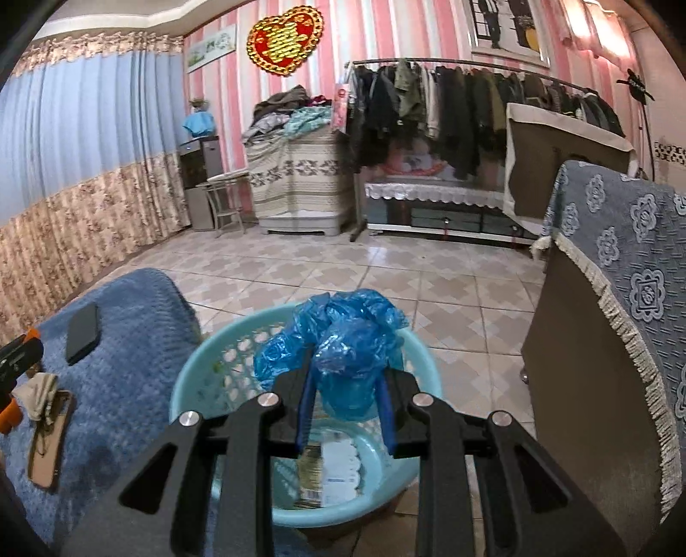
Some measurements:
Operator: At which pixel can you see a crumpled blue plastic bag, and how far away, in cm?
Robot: (343, 339), 10.1 cm
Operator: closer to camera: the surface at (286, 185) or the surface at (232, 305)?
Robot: That would be the surface at (232, 305).
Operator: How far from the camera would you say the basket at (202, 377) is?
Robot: Depth: 23.7 cm.
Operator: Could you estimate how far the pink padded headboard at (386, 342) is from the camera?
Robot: This photo doesn't show any pink padded headboard.
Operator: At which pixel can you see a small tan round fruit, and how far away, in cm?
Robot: I can't answer that: there isn't a small tan round fruit in the photo.
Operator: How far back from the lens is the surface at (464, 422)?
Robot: Close to 6.5 cm.
